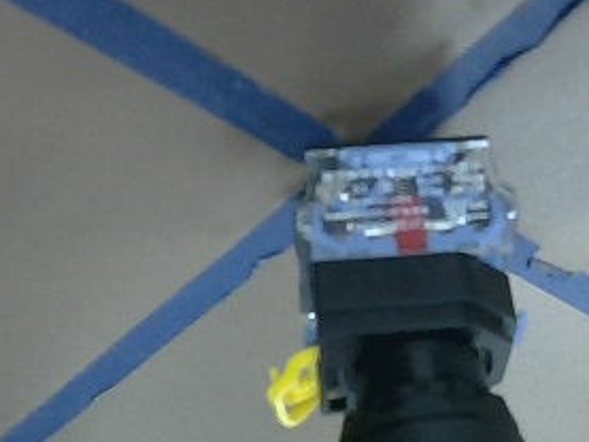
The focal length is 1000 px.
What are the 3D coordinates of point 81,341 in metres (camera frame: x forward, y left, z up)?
(0.223, 0.047, -0.027)

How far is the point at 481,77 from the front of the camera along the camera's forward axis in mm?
179

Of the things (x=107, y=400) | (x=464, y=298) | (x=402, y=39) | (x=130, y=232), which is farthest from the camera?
(x=107, y=400)

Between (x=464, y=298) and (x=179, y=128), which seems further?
(x=179, y=128)

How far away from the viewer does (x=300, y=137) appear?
18.3cm

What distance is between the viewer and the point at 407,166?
0.164 meters

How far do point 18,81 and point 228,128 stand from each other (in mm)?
36

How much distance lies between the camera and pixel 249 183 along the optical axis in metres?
0.191

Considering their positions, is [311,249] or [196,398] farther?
[196,398]

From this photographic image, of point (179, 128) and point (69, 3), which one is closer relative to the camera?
point (69, 3)

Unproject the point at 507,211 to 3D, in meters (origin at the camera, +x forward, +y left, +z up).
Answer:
(0.159, -0.034, 0.002)

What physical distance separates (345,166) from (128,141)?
40 millimetres

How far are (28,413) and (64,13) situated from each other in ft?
0.394

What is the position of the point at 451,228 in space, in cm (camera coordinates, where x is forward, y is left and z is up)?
(15.6, -2.5, -0.1)

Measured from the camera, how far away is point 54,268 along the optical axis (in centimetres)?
20.3

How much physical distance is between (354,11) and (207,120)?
3.3 centimetres

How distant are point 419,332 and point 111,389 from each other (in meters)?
0.115

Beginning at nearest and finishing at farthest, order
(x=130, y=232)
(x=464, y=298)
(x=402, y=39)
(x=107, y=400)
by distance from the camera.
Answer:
(x=464, y=298) < (x=402, y=39) < (x=130, y=232) < (x=107, y=400)

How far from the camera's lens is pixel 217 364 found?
239mm

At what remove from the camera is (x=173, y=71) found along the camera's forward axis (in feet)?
0.551

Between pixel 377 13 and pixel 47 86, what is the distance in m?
0.055

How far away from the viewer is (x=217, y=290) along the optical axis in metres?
0.216

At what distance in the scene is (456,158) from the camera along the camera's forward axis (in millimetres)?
165
